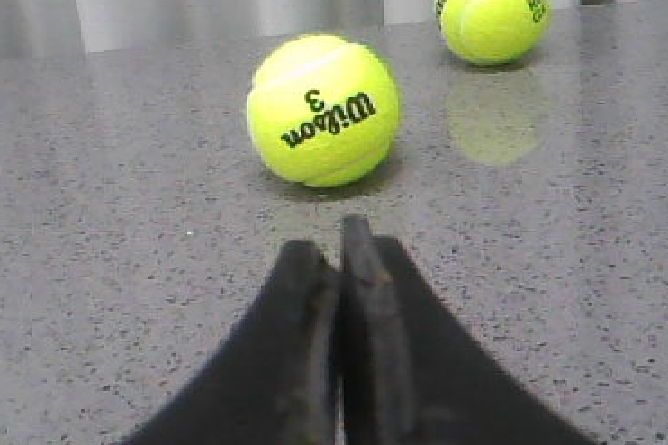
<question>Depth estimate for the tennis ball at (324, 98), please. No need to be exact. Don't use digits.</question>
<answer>Thirty-seven centimetres</answer>
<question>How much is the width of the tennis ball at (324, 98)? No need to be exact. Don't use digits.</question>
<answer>Seven centimetres</answer>
